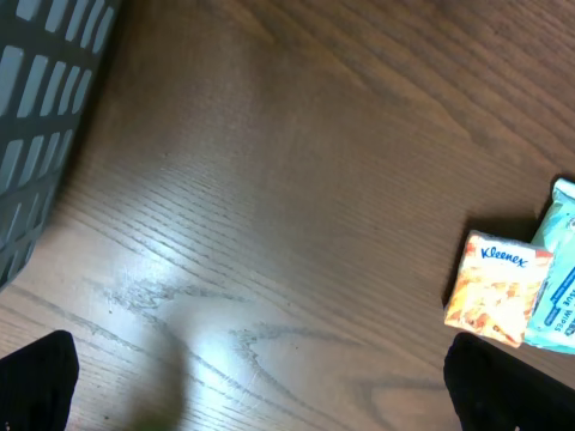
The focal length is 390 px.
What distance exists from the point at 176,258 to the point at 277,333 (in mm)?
103

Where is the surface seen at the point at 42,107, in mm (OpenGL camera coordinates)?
(-112, 49, -168)

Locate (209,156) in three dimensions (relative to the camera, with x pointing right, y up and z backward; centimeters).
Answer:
(-5.8, 4.3, -28.2)

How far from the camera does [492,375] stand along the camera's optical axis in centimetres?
8.0

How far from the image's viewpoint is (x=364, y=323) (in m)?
0.326

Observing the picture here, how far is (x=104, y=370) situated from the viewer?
31.1 centimetres

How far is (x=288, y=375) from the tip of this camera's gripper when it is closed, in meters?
0.256

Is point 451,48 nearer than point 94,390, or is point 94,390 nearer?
point 451,48

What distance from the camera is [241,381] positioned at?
0.327m

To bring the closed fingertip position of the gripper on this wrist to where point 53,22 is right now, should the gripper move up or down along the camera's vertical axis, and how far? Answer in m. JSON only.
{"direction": "up", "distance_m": 0.110}

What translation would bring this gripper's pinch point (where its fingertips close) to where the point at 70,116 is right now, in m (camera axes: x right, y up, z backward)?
(-0.117, 0.091, -0.120)

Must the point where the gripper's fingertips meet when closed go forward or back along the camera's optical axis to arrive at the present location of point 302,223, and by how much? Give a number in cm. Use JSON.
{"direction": "forward", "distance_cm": 20.6}

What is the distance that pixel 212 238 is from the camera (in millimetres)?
296

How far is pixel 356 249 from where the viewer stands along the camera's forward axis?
31.0 centimetres

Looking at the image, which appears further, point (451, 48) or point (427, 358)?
point (427, 358)

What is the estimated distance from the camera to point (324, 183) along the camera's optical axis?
296mm

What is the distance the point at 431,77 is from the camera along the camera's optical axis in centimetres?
28.7

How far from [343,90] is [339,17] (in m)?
0.049

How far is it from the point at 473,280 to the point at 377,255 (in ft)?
0.230

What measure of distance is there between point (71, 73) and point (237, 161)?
4.93 inches

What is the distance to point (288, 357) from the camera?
1.069 ft

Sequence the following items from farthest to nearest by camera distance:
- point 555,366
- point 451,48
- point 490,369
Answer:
point 555,366 → point 451,48 → point 490,369

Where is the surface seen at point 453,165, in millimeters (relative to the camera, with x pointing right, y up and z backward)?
(125, 38, -303)

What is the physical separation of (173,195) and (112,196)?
0.149 feet

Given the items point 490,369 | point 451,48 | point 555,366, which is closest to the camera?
point 490,369

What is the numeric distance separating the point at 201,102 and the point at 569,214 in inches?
11.13

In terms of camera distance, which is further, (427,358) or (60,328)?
(427,358)
